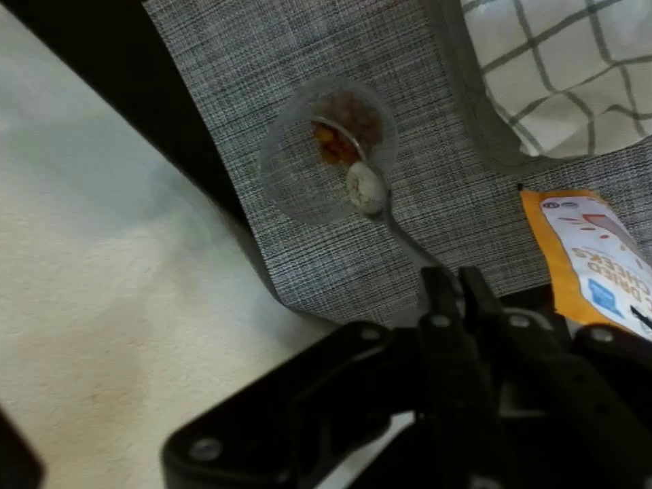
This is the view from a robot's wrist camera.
the spot at pixel x=588, y=420 further from lens than the spot at pixel x=221, y=287
A) Yes
B) No
Answer: B
the spot at pixel x=60, y=219 further from lens than the spot at pixel x=582, y=332
A) Yes
B) No
Answer: A
the spot at pixel x=576, y=153 further from lens than the spot at pixel x=78, y=122
A) Yes
B) No
Answer: B
What distance is the spot at pixel x=209, y=371 from the camera at?
A) 17.8 cm
B) 4.4 cm
C) 36.0 cm
D) 8.8 cm
Answer: C
Measure the spot at pixel x=221, y=287 to the spot at pixel x=78, y=122, straight line.
A) 8.0 cm
B) 17.3 cm
C) 37.4 cm
Answer: B
